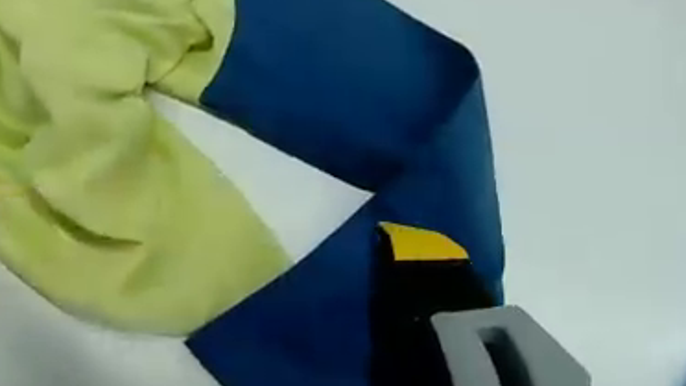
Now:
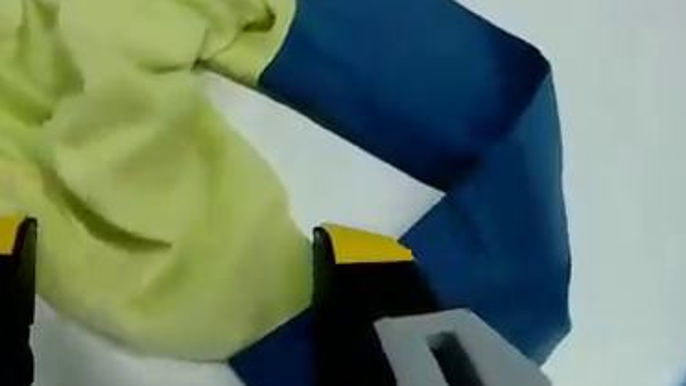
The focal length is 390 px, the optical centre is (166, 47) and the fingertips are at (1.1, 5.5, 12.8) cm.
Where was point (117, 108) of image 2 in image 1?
[82, 131]
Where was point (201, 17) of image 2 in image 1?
[144, 45]
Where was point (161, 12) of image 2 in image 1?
[109, 41]
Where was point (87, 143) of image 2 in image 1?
[60, 163]
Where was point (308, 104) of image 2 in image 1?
[245, 118]
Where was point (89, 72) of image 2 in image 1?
[54, 102]
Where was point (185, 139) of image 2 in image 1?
[143, 155]
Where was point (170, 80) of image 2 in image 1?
[124, 104]
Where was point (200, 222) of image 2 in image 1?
[164, 224]
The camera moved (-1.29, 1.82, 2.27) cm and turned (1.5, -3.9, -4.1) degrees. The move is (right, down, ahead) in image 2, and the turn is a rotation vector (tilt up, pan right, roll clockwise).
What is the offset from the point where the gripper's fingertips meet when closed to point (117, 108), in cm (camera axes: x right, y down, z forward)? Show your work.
Same point in image 1: (82, 131)
Lens distortion: too large to triangulate
Depth ≈ 14.2 cm
Right of the camera = (x − centre x) × depth ÷ focal length = (117 − 166) × 14.2 ÷ 390 = -1.8 cm
Down from the camera = (y − centre y) × depth ÷ focal length = (108 − 47) × 14.2 ÷ 390 = 2.2 cm
Offset = (right, down, depth) − fingertips = (-1.8, 2.2, 14.2) − (1.1, 5.5, 12.8) = (-2.9, -3.3, 1.4) cm
Between the fingers? no
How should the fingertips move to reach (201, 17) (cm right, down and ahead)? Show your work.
Same point in image 1: (144, 45)
Lens distortion: small
With the camera's turn undone = (144, 45) rotated by (-1.5, 3.9, 4.1) degrees = (170, 55)
Disparity in y = 55 − 17 = 38 px
Pixels from centre = 55 − 47 = 8 px
Depth = (focal length × move down − pixels from centre × move ahead) ÷ disparity = (390 × 1.82 − 8 × 2.27) ÷ 38 = (709.8 − 18.16) ÷ 38 = 691.64 ÷ 38 = 18.2 cm
Right of the camera = (x − centre x) × depth ÷ focal length = (201 − 166) × 18.2 ÷ 390 = 1.6 cm
Down from the camera = (y − centre y) × depth ÷ focal length = (17 − 47) × 18.2 ÷ 390 = -1.4 cm
Offset = (right, down, depth) − fingertips = (1.6, -1.4, 18.2) − (1.1, 5.5, 12.8) = (0.5, -6.9, 5.4) cm
Between the fingers? no
